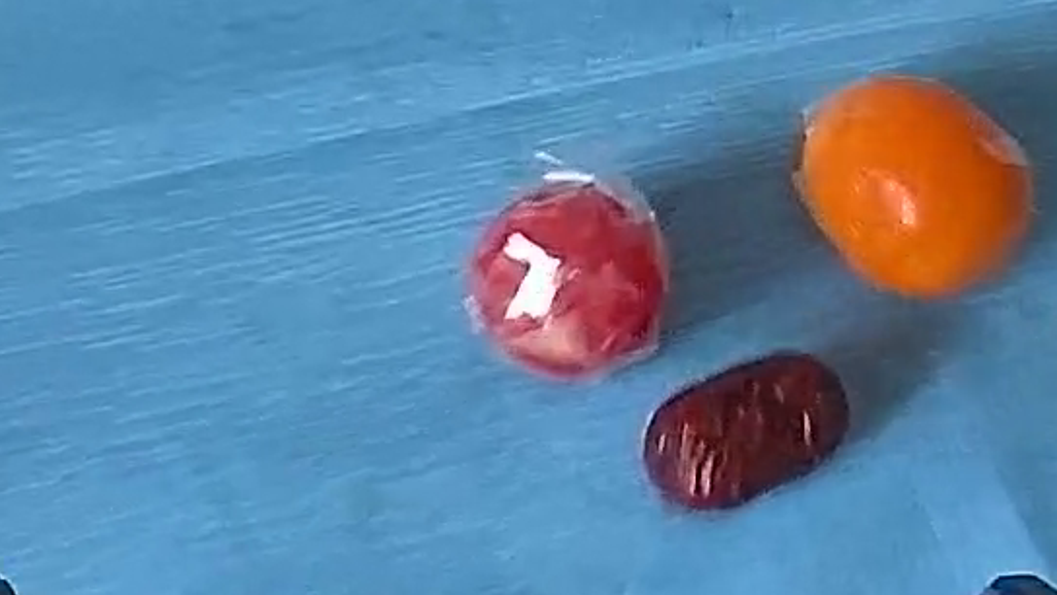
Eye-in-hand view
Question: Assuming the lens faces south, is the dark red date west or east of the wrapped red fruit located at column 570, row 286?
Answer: west

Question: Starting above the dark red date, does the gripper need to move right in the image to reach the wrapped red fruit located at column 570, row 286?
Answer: no

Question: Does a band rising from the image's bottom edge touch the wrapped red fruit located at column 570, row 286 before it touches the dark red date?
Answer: no

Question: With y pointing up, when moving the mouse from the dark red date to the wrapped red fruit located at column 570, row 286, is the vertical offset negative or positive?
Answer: positive

